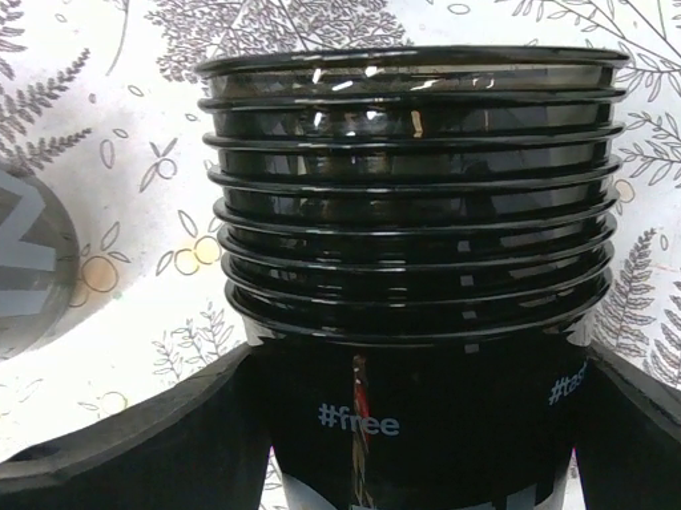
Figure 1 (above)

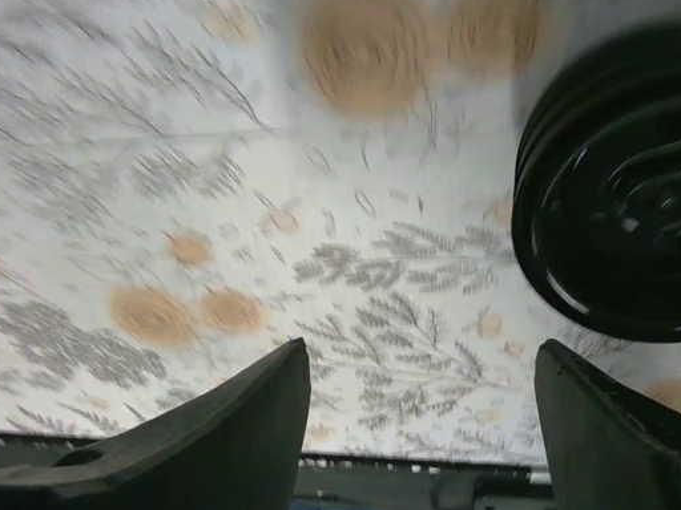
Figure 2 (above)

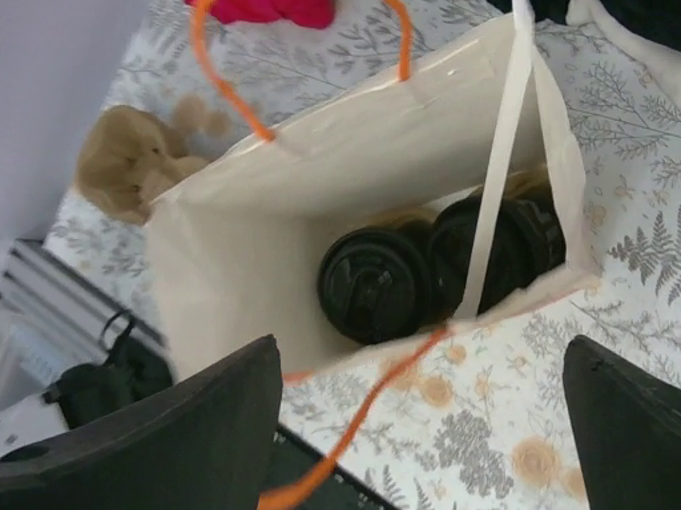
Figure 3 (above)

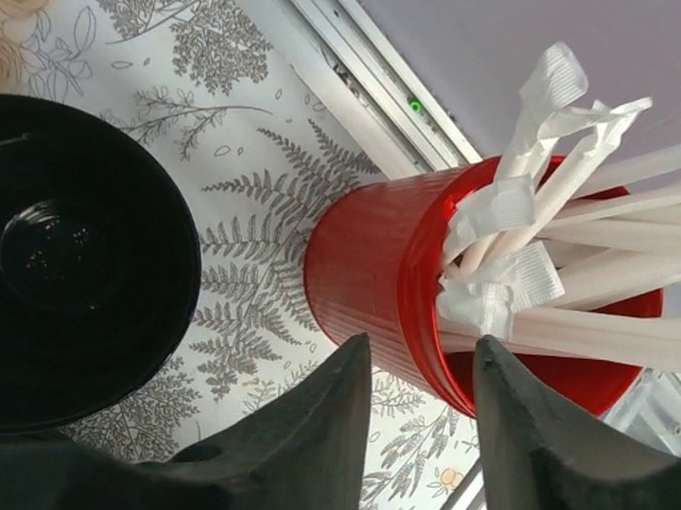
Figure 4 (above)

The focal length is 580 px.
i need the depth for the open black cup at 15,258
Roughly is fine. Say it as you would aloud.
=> twenty-five centimetres
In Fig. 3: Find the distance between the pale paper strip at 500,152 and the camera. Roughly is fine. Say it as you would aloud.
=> thirty centimetres
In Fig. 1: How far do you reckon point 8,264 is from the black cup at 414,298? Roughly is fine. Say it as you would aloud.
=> twelve centimetres
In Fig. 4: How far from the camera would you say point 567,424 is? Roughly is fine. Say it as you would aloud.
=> eight centimetres
